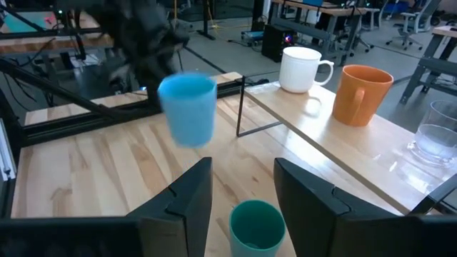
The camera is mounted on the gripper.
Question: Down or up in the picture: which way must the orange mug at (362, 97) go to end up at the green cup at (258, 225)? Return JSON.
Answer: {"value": "down"}

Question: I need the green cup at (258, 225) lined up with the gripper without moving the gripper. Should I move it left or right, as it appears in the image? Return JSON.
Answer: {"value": "left"}

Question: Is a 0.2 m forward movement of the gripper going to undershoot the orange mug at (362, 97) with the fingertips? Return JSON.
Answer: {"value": true}

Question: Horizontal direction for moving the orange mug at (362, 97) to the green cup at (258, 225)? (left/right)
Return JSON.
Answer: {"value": "left"}

